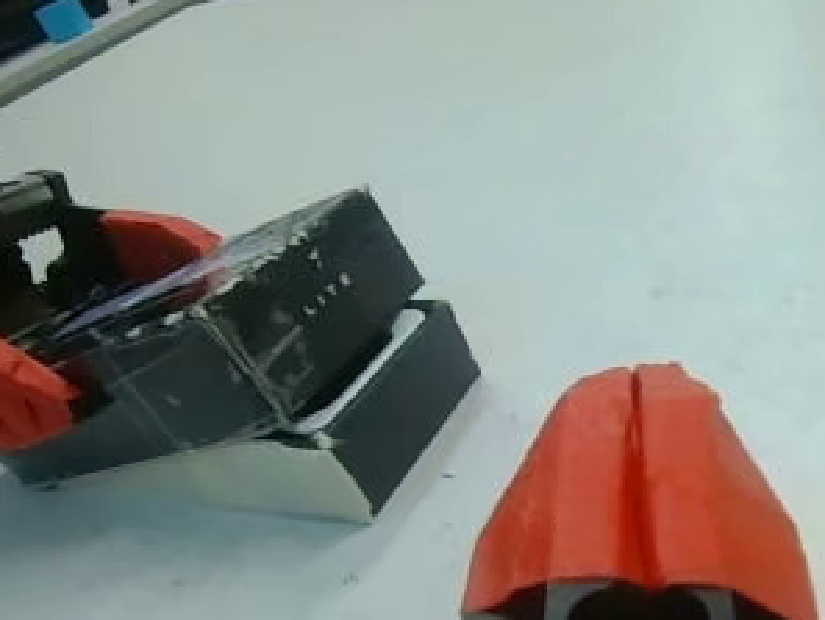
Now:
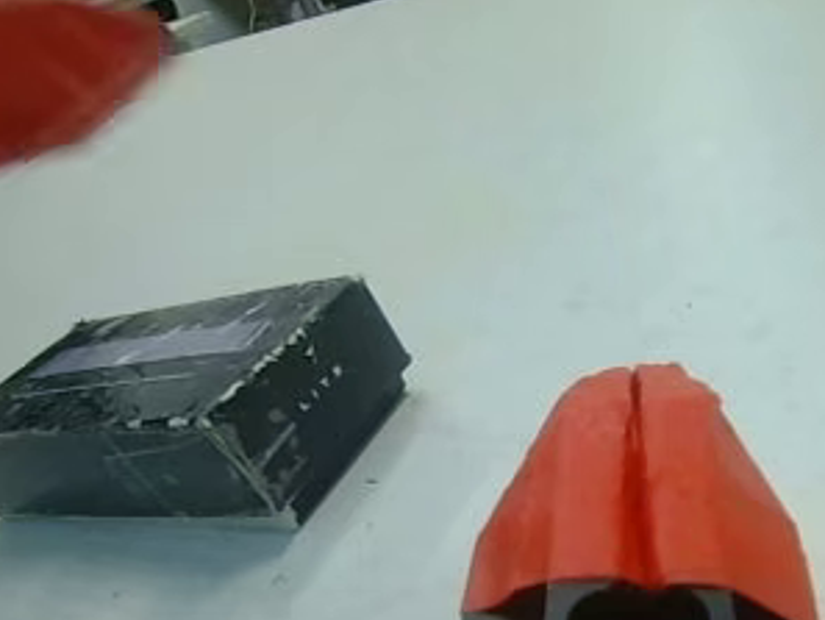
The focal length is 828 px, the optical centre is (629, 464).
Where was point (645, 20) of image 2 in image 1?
out of view
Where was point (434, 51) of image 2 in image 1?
[484, 12]
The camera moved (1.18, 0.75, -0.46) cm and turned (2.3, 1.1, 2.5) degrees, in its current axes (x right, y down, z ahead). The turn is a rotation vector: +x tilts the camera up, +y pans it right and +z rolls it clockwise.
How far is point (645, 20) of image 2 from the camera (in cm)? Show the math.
In image 1: out of view, so can't triangulate
Depth ≈ 41.1 cm
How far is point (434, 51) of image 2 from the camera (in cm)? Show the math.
In image 1: (484, 12)
Lens distortion: small
Without the rotation = (484, 12) rotated by (-2.3, -1.1, -2.5) degrees = (452, 60)
Disparity in x = 452 - 434 = 18 px
Pixels from centre = 452 - 629 = -177 px
Depth = (focal length · move right - pixels from centre · move ahead) / disparity = (828 · 1.18 - (-177) · (-0.46)) / 18 = (977.04 - 81.42) / 18 = 895.62 / 18 = 49.8 cm
